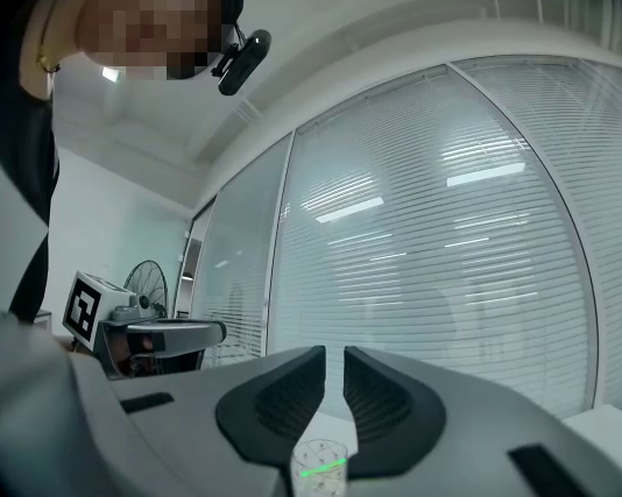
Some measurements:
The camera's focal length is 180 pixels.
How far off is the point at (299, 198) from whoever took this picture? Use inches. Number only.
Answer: 34
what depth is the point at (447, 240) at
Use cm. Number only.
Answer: 40
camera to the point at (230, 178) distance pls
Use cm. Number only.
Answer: 163
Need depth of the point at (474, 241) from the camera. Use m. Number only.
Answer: 0.36
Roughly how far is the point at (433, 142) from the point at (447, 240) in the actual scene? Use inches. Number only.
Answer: 16
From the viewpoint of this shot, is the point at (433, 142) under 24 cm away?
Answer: No.
